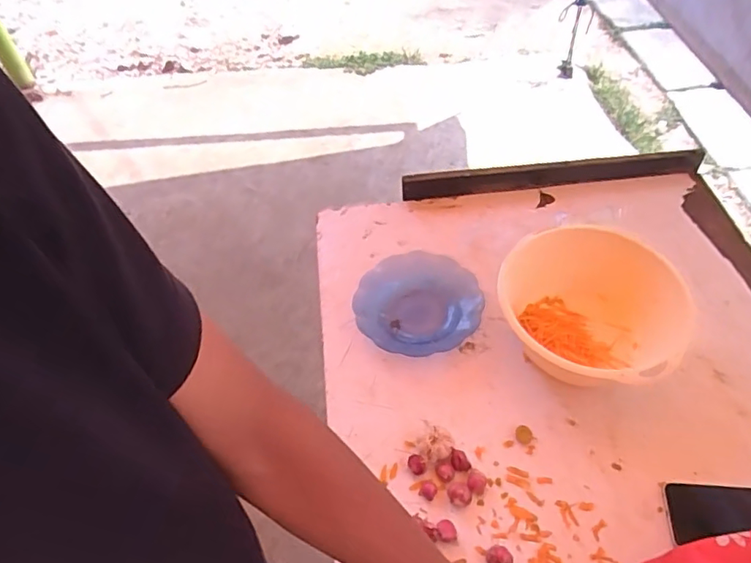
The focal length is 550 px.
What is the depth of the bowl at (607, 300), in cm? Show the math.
Opposite edges: (500, 305), (695, 306)
Physical size ≈ 26.7 cm
Apparent size = √((695 - 500)² + (306 - 305)²) = 195 px
Distance = focal length × physical size / apparent size = 550 × 26.7 / 195 = 75.3 cm
